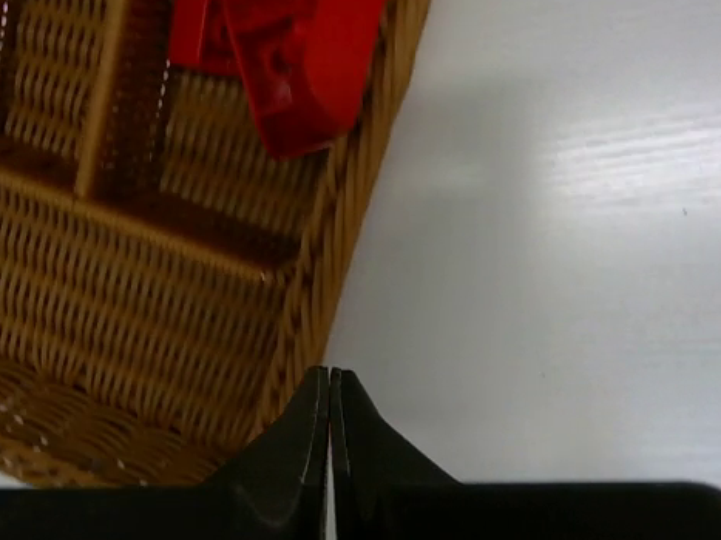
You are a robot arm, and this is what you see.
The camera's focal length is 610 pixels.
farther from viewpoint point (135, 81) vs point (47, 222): point (47, 222)
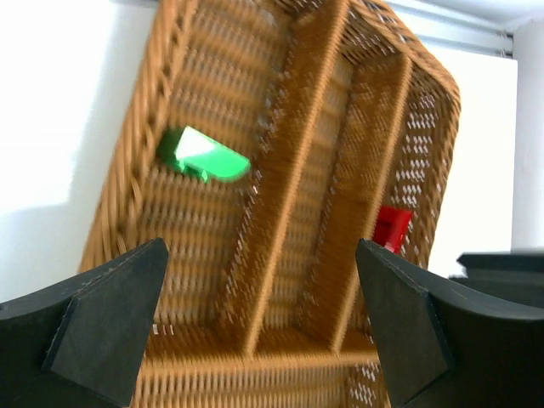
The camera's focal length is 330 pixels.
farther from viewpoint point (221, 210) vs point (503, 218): point (503, 218)
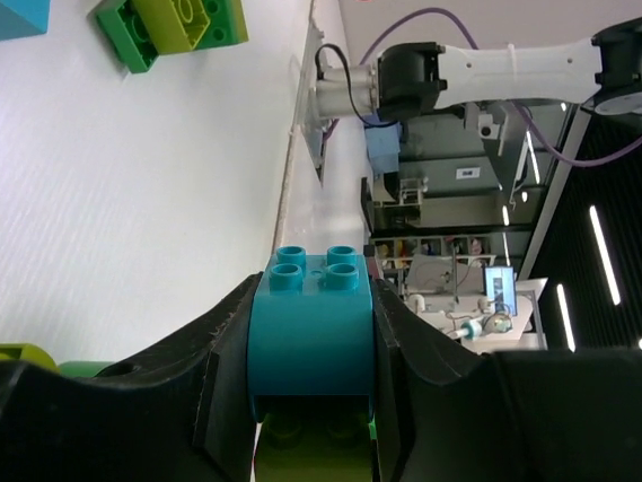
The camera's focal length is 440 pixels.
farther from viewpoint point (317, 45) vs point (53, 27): point (317, 45)
